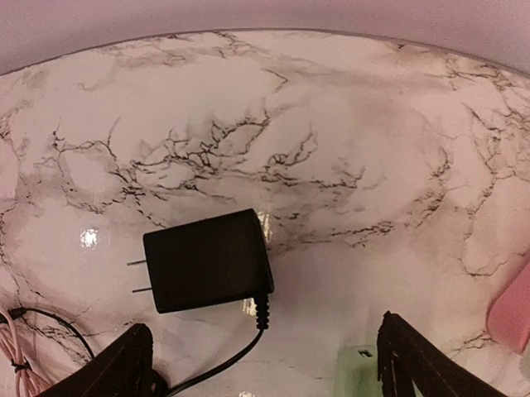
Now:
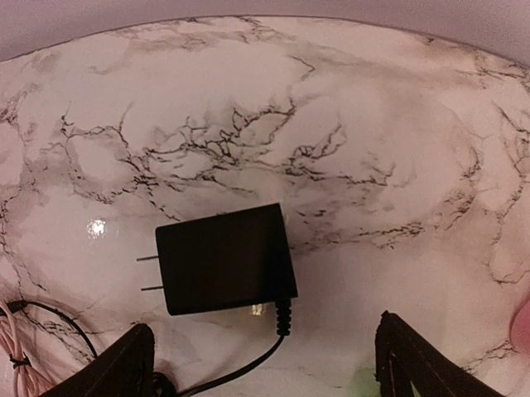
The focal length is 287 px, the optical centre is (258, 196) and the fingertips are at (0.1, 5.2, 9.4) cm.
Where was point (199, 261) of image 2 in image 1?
[183, 263]
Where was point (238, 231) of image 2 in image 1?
[217, 234]
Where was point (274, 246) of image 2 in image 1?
[251, 248]
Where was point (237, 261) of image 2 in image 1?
[217, 262]
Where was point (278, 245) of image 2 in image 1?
[253, 246]
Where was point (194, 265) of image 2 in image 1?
[178, 266]
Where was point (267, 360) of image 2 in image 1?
[248, 353]
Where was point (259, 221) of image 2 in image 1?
[236, 225]
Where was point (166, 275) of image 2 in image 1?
[154, 277]
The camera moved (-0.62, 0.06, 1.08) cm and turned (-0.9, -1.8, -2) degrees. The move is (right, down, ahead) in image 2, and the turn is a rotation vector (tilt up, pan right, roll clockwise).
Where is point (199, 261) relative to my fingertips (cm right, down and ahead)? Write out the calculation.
Match in image 1: (183, 263)
Lens distortion: small
Without the rotation = (183, 263) rotated by (0.9, 1.8, 2) degrees = (191, 255)
Shift in x = 191 - 199 = -8 px, too small to triangulate
Depth ≈ 9.9 cm
Right of the camera = (x - centre x) · depth / focal length = (199 - 258) · 9.9 / 287 = -2.0 cm
Down from the camera = (y - centre y) · depth / focal length = (261 - 196) · 9.9 / 287 = 2.2 cm
From the fingertips = (right, down, depth) - fingertips = (-2.0, 2.2, 9.9) - (0.1, 5.2, 9.4) = (-2.1, -3.0, 0.5) cm
If I closed now, would that point be between the fingertips? no
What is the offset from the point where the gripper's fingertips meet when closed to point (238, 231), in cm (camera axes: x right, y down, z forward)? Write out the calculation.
Match in image 1: (217, 234)
Lens distortion: too large to triangulate
Depth ≈ 10.0 cm
Right of the camera = (x - centre x) · depth / focal length = (238 - 258) · 10.0 / 287 = -0.7 cm
Down from the camera = (y - centre y) · depth / focal length = (231 - 196) · 10.0 / 287 = 1.2 cm
From the fingertips = (right, down, depth) - fingertips = (-0.7, 1.2, 10.0) - (0.1, 5.2, 9.4) = (-0.8, -4.0, 0.6) cm
If I closed now, would that point be between the fingertips? no
